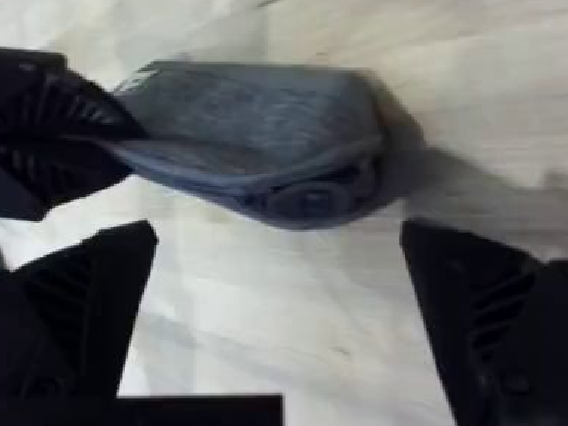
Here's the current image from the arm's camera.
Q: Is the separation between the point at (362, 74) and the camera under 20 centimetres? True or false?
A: false
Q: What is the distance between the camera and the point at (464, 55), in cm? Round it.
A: Roughly 24 centimetres.
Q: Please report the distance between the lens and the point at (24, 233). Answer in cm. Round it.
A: Close to 74 centimetres.
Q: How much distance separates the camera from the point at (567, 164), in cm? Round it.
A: The point at (567, 164) sits about 22 centimetres away.
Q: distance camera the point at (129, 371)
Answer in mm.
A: Roughly 569 millimetres from the viewpoint.
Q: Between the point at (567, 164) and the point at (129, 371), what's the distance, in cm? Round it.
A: Looks like 48 centimetres.
